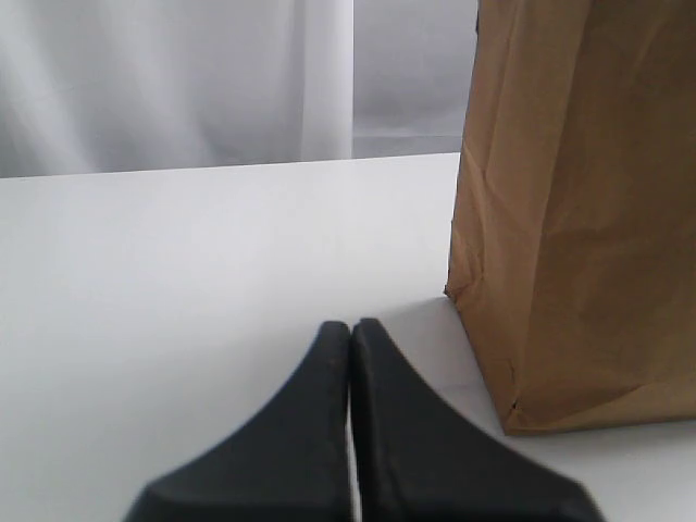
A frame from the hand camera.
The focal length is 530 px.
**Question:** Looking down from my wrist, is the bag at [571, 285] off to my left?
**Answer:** Nope

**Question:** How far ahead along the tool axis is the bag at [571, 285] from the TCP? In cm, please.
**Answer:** 13.6

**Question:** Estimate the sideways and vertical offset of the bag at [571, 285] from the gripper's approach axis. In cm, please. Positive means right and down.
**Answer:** [10.8, 4.2]

